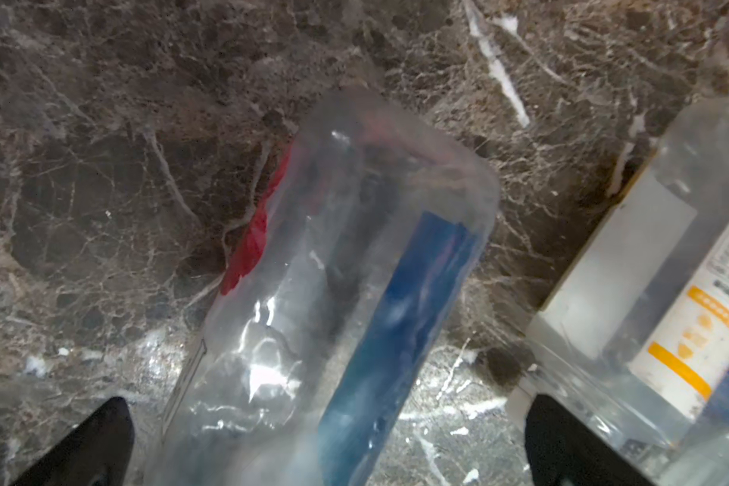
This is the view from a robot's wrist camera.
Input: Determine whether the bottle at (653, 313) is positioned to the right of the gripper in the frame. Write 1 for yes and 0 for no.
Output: 1
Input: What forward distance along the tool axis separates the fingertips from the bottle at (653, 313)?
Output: around 45 mm
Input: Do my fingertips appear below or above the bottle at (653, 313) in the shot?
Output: below
